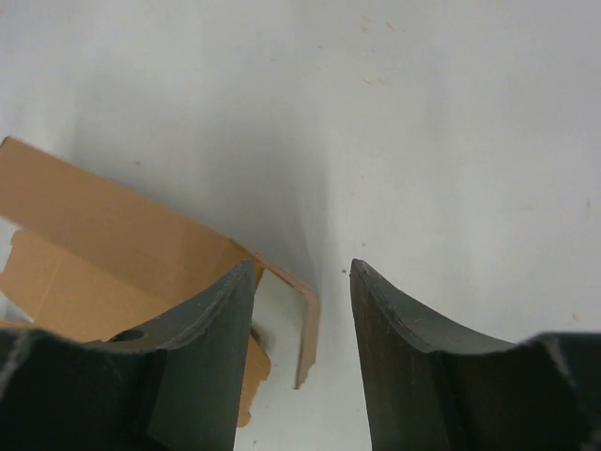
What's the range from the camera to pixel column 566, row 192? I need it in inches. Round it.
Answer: Around 11 in
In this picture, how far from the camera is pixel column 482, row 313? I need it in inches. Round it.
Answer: Around 11 in
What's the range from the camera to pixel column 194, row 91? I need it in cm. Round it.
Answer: Around 34 cm
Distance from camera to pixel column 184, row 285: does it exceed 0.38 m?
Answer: Nope
